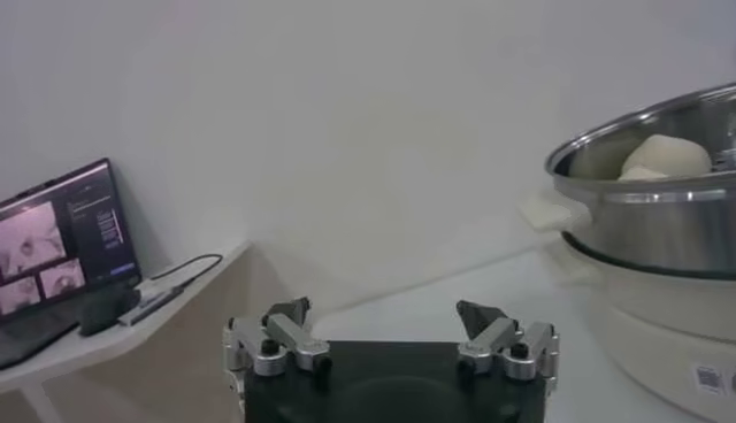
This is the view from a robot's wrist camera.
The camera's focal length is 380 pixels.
Find how much deeper the laptop located at (56, 237) is than the point at (582, 332) in this image.
~0.277 m.

Camera-to-point at (671, 185) range?
~0.246 m.

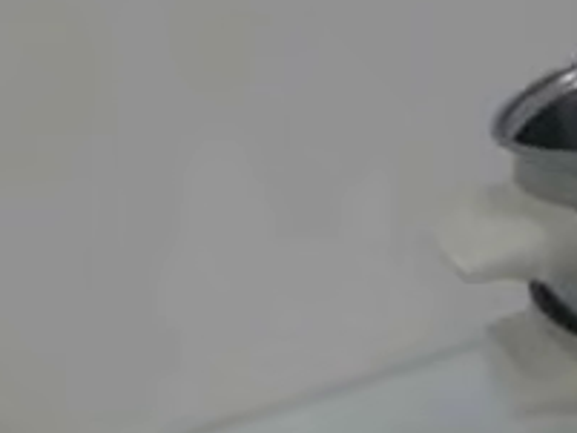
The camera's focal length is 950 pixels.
Camera-to-point at (366, 35) range?
~0.695 m.

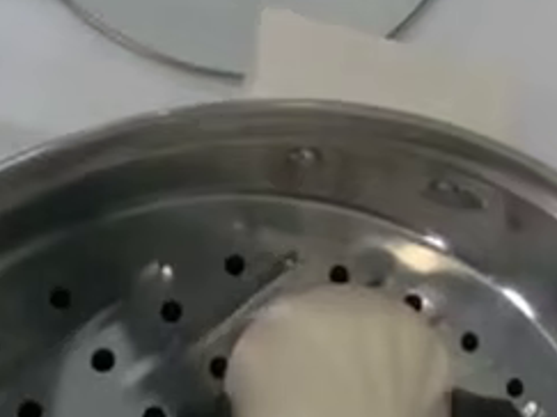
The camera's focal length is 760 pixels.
Camera-to-cream-white baozi located at (340, 386) range?
~0.249 m.

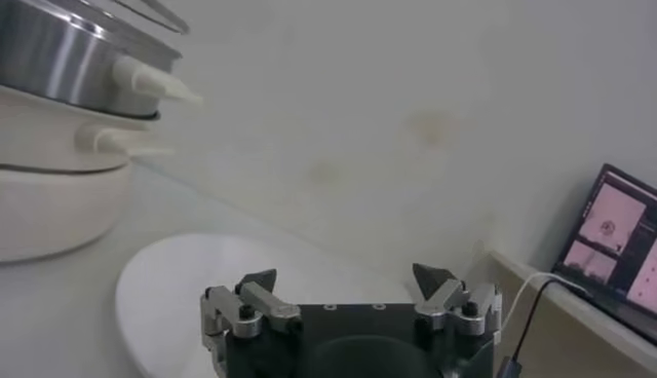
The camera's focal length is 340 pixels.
Camera-to-laptop screen located at (612, 241) range?
~0.686 m.

